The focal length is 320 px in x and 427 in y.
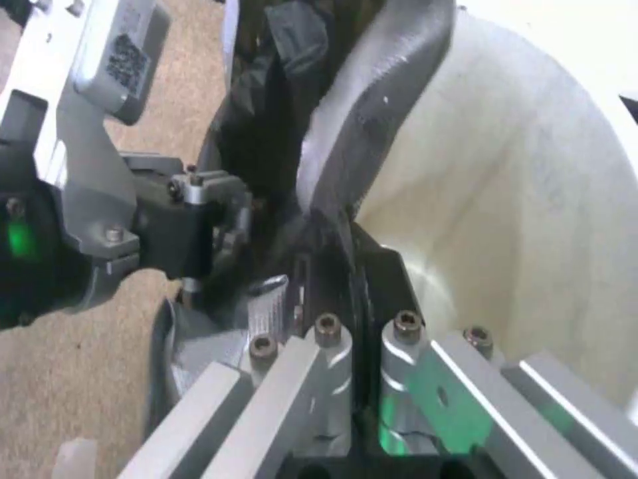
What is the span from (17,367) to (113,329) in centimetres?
13.0

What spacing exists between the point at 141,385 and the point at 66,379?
0.341ft

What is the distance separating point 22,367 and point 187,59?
450 mm

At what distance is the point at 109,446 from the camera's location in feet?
1.315

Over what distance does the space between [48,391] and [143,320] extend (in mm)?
133

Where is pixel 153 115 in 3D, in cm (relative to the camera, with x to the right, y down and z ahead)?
(-29.6, -16.4, 56.9)

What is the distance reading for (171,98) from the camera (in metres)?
0.579

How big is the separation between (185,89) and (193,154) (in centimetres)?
11.5

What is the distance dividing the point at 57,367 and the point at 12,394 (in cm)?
5.8

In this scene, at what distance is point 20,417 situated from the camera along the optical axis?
417 millimetres

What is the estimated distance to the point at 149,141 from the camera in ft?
1.809

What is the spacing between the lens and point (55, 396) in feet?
1.386

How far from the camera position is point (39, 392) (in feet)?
1.394

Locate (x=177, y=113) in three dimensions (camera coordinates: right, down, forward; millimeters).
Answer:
(-254, -167, 568)

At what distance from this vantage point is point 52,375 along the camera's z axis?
0.431m

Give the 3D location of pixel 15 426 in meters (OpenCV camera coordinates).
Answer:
(-0.395, 0.181, 0.414)

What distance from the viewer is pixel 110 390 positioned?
0.423 meters

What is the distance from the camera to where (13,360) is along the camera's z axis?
441mm
